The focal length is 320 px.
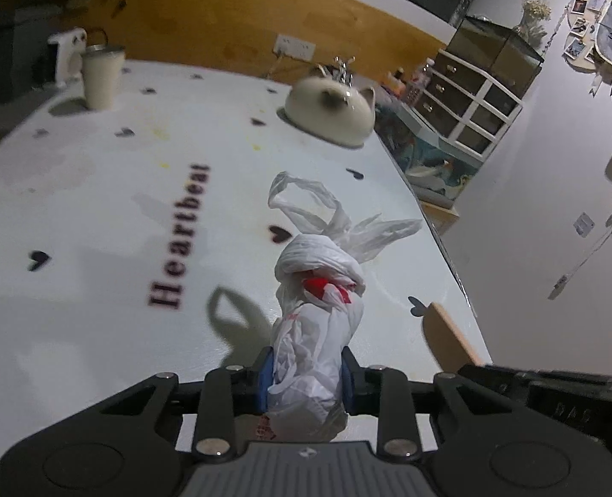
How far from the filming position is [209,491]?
0.043m

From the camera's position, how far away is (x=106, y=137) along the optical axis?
1.220 ft

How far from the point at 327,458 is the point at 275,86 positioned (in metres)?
0.816

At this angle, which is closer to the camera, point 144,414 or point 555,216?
point 144,414

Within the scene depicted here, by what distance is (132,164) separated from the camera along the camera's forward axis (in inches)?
13.62

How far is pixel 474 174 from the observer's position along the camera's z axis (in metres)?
1.069

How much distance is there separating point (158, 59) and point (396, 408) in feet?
4.933

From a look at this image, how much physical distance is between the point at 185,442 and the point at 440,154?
109.3cm

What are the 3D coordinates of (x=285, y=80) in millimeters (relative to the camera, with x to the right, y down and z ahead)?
(-88, -746, 1267)

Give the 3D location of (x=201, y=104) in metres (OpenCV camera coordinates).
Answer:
(-0.190, -0.268, 0.522)

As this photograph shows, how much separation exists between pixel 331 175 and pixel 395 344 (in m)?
0.282

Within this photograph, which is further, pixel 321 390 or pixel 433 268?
pixel 433 268

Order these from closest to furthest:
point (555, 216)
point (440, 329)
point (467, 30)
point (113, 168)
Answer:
point (440, 329) → point (113, 168) → point (555, 216) → point (467, 30)

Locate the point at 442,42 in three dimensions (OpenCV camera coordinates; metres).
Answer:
(0.627, -0.985, 1.164)

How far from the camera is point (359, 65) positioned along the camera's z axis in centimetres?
124.6

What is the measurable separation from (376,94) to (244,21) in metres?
0.629

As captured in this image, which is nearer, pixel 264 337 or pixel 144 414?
pixel 144 414

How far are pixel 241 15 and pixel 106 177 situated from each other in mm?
1139

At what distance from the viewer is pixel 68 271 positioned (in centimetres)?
22.0

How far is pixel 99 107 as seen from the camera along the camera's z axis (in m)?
0.415

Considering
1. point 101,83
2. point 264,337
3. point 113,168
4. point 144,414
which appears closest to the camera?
point 144,414

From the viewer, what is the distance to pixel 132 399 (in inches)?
2.91

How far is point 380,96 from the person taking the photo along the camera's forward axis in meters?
1.085
